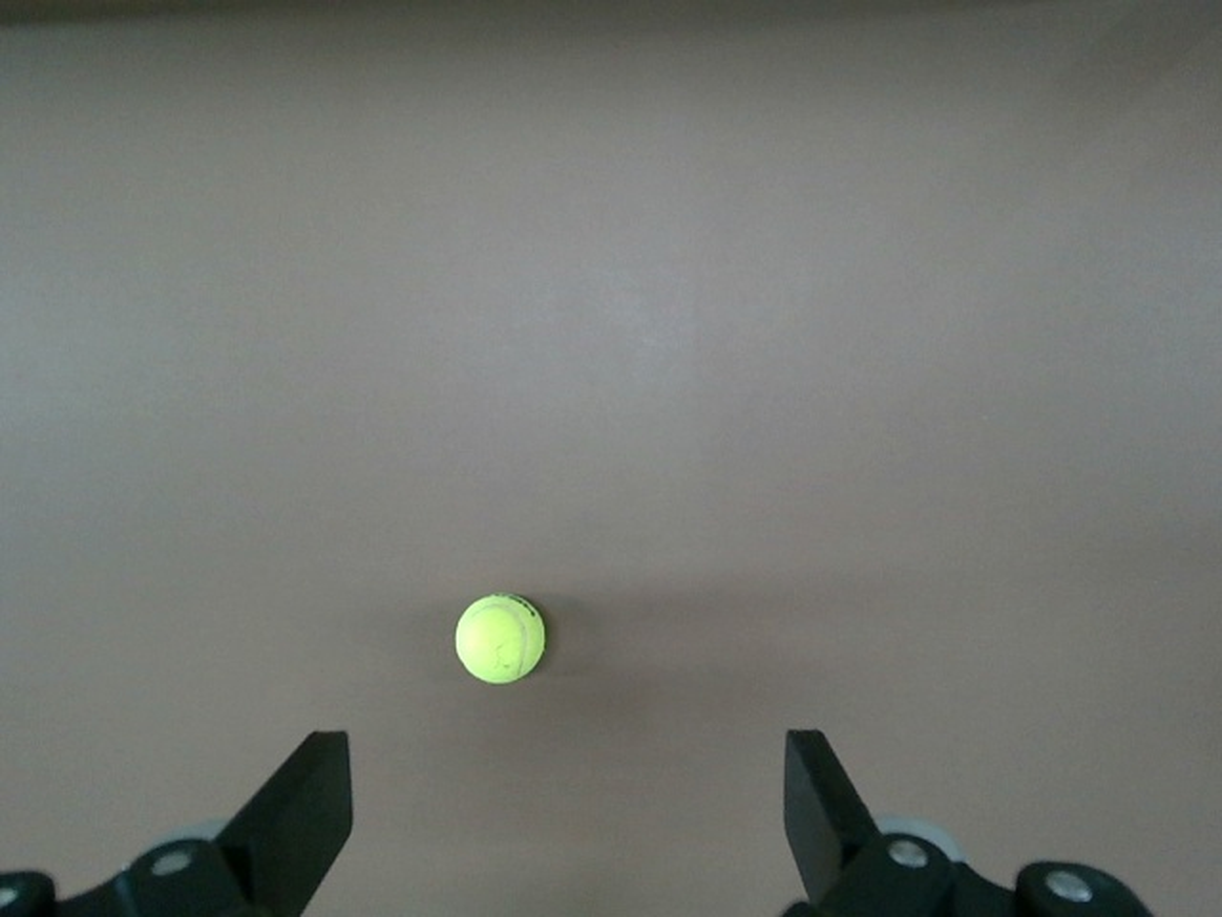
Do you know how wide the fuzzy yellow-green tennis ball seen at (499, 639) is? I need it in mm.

62 mm

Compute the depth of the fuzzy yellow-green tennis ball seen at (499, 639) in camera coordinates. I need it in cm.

52.8 cm

